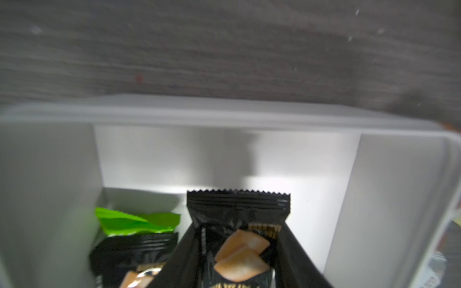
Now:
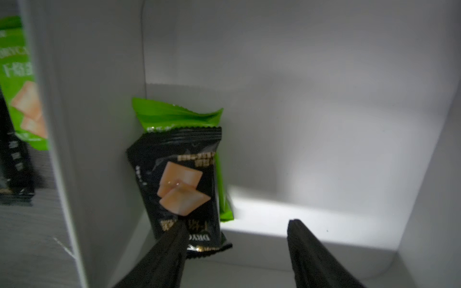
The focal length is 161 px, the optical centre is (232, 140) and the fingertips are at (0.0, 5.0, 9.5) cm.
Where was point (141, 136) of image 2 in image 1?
[104, 239]
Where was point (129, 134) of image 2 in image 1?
[92, 241]
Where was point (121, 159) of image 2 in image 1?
[84, 266]
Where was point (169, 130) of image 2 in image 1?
[131, 236]
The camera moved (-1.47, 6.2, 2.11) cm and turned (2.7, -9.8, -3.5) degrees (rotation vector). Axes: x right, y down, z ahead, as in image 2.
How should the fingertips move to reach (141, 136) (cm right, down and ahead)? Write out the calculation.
Match in image 1: (104, 239)
Lens distortion: small
With the camera's turn undone = (104, 239) rotated by (-2.7, 9.8, 3.5) degrees = (136, 231)
Parallax in y = 231 - 136 = 95 px
Pixels from centre = 231 - 140 = 91 px
Depth = (focal length × move down - pixels from centre × move ahead) / parallax = (161 × 6.2 - 91 × 2.11) / 95 = (998.2 - 192.01) / 95 = 806.19 / 95 = 8.5 cm
Right of the camera = (x - centre x) × depth / focal length = (141 - 232) × 8.5 / 161 = -4.8 cm
Down from the camera = (y - centre y) × depth / focal length = (136 - 140) × 8.5 / 161 = -0.2 cm
Offset = (right, down, depth) - fingertips = (-4.8, -0.2, 8.5) - (0.0, 5.0, 9.5) = (-4.8, -5.2, -1.0) cm
Between the fingers? no
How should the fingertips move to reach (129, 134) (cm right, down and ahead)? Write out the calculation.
Match in image 1: (92, 241)
Lens distortion: small
With the camera's turn undone = (92, 241) rotated by (-2.7, 9.8, 3.5) degrees = (126, 231)
Parallax in y = 231 - 134 = 97 px
Pixels from centre = 231 - 140 = 91 px
Depth = (focal length × move down - pixels from centre × move ahead) / parallax = (161 × 6.2 - 91 × 2.11) / 97 = (998.2 - 192.01) / 97 = 806.19 / 97 = 8.3 cm
Right of the camera = (x - centre x) × depth / focal length = (129 - 232) × 8.3 / 161 = -5.3 cm
Down from the camera = (y - centre y) × depth / focal length = (134 - 140) × 8.3 / 161 = -0.3 cm
Offset = (right, down, depth) - fingertips = (-5.3, -0.3, 8.3) - (0.0, 5.0, 9.5) = (-5.3, -5.3, -1.2) cm
Between the fingers? no
